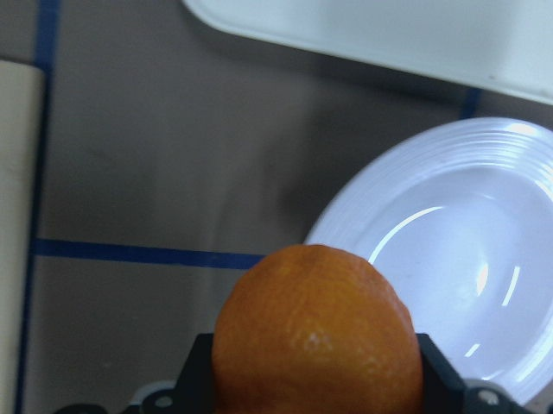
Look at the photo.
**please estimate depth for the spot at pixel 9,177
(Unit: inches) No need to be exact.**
About 8 in

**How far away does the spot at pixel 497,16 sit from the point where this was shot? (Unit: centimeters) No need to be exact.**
About 24 cm

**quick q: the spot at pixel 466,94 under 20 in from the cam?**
Yes

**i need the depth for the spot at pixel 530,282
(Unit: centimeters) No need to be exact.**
About 26 cm

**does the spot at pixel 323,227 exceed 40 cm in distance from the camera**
No

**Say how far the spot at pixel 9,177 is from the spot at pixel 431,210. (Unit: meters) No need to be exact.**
About 0.23 m

